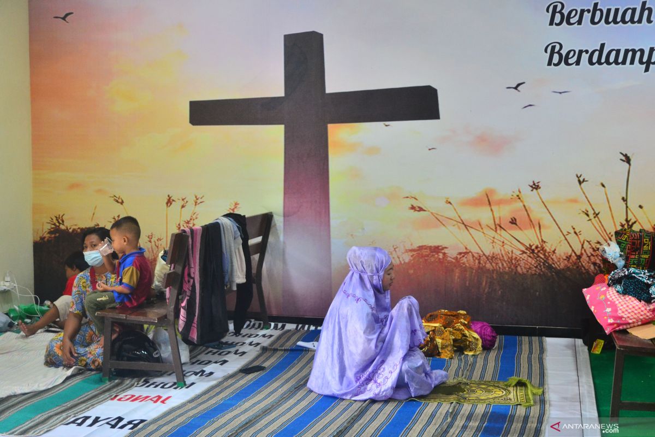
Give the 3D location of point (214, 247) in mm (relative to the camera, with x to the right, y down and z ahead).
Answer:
(-673, 174, 4191)

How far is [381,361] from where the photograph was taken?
3637 millimetres

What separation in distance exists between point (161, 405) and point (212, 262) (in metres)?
0.90

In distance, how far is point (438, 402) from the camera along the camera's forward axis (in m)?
3.57

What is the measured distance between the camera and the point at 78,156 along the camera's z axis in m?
5.68

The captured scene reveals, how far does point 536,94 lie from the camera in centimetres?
477

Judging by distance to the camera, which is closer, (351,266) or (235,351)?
(351,266)

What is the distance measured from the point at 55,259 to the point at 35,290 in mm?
328

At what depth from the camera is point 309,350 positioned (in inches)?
182

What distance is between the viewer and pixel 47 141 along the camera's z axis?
5734mm

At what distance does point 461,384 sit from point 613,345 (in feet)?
4.32

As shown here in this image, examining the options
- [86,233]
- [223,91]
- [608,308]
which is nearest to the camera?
[608,308]

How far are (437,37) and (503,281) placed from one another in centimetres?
177

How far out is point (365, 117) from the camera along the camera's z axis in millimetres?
5105

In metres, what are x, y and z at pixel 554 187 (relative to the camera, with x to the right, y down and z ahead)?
(1.55, -0.21, 4.80)

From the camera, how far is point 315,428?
3271 mm

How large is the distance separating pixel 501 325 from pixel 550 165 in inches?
46.1

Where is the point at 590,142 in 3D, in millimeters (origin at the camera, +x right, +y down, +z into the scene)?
(1769, -508, 4719)

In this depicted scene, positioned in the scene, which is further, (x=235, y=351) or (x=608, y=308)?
(x=235, y=351)

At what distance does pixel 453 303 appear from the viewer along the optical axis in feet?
16.6

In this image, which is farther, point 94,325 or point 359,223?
point 359,223

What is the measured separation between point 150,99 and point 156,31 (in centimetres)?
52

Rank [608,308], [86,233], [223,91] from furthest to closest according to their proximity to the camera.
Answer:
[223,91] → [86,233] → [608,308]
